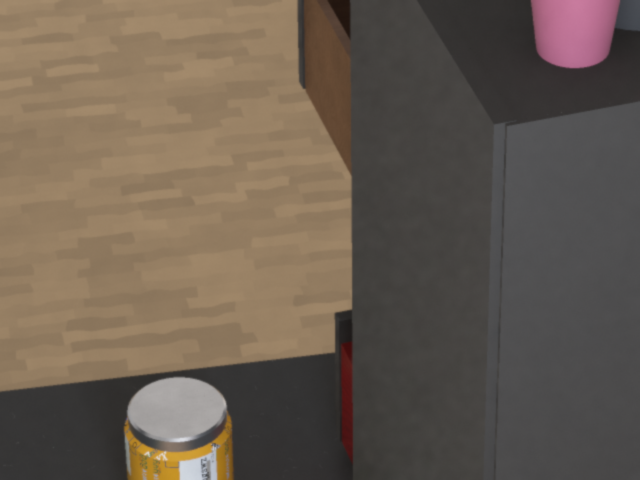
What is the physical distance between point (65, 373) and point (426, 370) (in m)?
1.612

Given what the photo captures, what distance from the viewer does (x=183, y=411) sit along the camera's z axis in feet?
7.817

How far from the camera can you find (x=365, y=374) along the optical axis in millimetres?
2286

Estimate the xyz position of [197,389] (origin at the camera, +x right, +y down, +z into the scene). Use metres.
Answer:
(-0.102, 0.124, 2.405)

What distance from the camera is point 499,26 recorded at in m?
1.918

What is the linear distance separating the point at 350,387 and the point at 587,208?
23.80 inches

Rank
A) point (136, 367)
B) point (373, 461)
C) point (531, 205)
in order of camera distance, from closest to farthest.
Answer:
point (531, 205) < point (373, 461) < point (136, 367)

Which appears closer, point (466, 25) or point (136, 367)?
point (466, 25)

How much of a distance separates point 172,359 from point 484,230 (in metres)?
1.822

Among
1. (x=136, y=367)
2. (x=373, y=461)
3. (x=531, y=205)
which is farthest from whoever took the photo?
(x=136, y=367)

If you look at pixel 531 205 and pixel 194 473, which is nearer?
pixel 531 205

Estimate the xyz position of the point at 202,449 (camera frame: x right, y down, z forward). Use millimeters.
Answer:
(-96, 172, 2369)

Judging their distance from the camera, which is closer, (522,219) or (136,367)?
(522,219)

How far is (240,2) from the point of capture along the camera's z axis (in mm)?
4357

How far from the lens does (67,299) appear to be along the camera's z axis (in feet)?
12.410

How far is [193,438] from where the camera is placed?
235.7cm

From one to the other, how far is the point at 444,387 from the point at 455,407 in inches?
0.94

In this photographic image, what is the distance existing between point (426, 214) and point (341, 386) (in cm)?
48.8

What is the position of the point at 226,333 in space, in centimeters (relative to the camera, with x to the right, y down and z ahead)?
(-12.0, 12.0, 372.2)

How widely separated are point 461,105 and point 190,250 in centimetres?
199.6

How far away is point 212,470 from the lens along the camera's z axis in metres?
2.384

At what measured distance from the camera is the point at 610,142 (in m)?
1.859

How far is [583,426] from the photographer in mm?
2000
